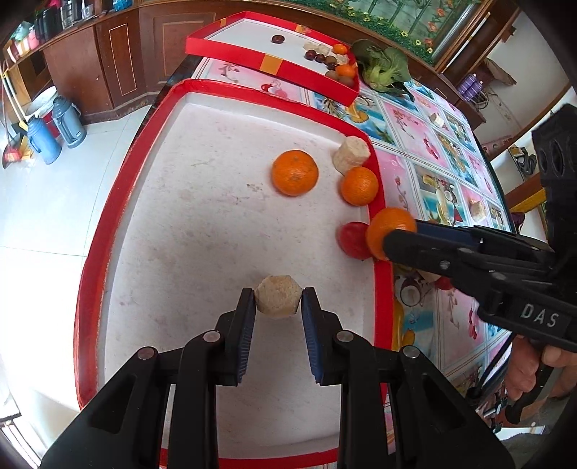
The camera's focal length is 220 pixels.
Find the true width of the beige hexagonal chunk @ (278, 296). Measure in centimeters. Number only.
2.5
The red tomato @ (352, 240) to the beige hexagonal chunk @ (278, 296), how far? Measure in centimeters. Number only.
8.1
